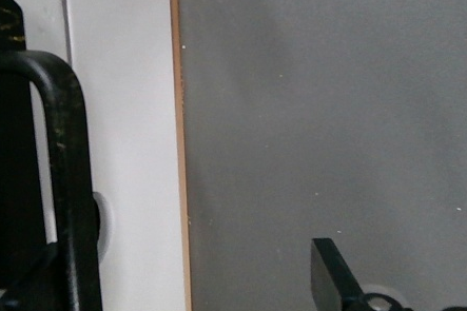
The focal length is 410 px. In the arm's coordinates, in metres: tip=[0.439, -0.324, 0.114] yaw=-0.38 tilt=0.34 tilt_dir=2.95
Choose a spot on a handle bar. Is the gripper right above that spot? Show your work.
Handle bar: at (67, 202)
Going straight down, the gripper lands at: (264, 175)
Offset right in the picture ≈ -0.027 m
Offset up in the picture ≈ 0.038 m (as if seen from straight overhead; perspective puts the point's pixel below the landing spot)
Picture right, in the arm's axes = (cos(yaw), sin(yaw)) = (cos(-0.38), sin(-0.38)) = (0.929, -0.371)
Picture up, in the arm's axes = (-sin(yaw), cos(yaw)) = (0.371, 0.929)
Move = offset right × picture right + offset up × picture up = -0.027 × (0.929, -0.371) + 0.038 × (0.371, 0.929) = (-0.011, 0.045) m
Target = tip + move = (0.439, -0.324) + (-0.011, 0.045) = (0.428, -0.279) m
Length of the move = √((-0.011)² + 0.045²) = 0.046 m
Lined up (within 0.02 m)? 0.046 ≥ 0.02, so no
